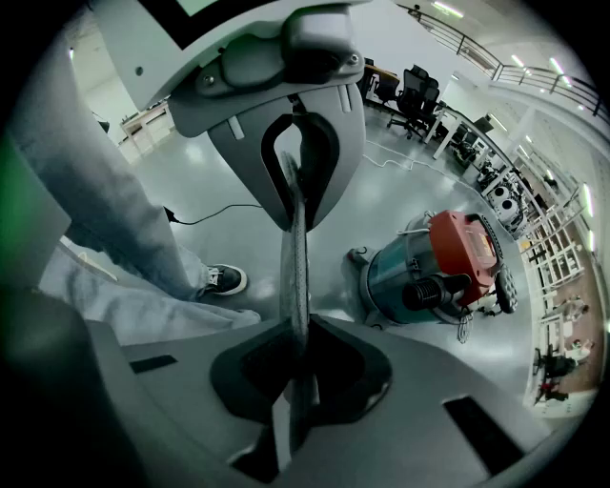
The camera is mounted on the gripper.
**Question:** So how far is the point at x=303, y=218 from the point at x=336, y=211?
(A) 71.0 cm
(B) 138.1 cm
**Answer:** (A) 71.0 cm

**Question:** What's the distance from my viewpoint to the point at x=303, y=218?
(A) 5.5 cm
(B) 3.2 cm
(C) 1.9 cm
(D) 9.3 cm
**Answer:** (D) 9.3 cm

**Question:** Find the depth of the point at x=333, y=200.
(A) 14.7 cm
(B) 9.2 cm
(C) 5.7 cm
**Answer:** (B) 9.2 cm

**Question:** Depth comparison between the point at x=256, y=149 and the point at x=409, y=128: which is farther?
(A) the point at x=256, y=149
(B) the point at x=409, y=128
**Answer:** (B) the point at x=409, y=128

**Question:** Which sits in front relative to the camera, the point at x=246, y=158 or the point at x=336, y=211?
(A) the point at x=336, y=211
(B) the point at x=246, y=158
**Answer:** (B) the point at x=246, y=158

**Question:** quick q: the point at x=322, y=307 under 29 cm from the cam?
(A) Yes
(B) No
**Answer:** (B) No

